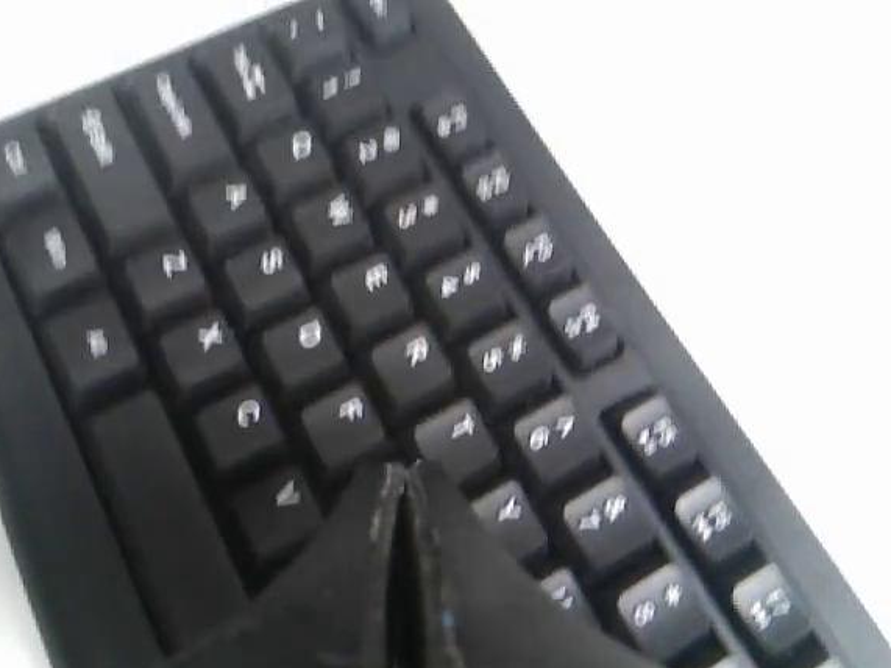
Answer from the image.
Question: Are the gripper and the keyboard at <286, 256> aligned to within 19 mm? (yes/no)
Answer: No

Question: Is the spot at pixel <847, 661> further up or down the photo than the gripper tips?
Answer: Down

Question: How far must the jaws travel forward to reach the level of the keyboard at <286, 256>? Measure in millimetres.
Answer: Roughly 66 mm

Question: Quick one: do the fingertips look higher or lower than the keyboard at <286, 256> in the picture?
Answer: Lower

